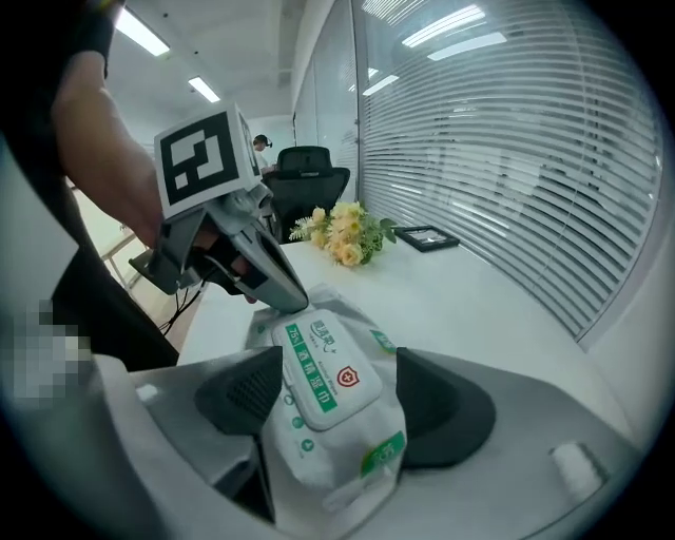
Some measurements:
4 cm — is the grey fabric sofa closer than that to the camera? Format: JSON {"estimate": null}
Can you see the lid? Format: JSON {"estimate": true}
